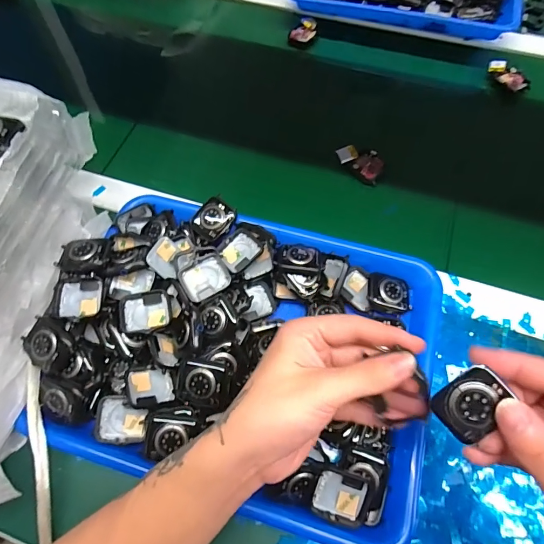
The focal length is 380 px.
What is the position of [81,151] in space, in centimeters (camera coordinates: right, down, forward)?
(-19.3, -12.3, 39.1)

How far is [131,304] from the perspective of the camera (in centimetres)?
34.2

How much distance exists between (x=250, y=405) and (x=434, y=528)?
0.199m

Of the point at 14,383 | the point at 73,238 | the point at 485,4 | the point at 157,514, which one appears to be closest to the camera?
the point at 157,514

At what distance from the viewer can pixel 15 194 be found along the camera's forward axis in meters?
0.277

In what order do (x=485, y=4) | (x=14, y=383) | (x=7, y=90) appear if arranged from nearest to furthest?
(x=7, y=90), (x=14, y=383), (x=485, y=4)

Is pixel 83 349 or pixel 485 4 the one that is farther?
pixel 485 4

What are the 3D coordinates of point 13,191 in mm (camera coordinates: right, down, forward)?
(-185, -58, 274)

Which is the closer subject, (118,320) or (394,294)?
(118,320)

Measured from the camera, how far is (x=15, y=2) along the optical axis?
0.713 m

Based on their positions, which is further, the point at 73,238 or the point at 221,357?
the point at 73,238

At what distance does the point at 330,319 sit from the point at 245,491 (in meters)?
0.120

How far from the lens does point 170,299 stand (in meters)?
0.345

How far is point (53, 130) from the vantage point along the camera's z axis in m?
0.292

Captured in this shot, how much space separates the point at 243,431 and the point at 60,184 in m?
0.246

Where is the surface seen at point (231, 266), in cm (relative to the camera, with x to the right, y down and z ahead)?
(-3.9, -0.5, 37.6)

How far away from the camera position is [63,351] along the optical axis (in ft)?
1.046

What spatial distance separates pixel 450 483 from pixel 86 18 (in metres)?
0.909

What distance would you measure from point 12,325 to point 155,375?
4.76 inches

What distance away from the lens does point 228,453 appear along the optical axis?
0.728 feet

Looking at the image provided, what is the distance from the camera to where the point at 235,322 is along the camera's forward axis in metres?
0.334

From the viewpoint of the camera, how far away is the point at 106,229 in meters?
0.389

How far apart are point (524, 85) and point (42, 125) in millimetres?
571
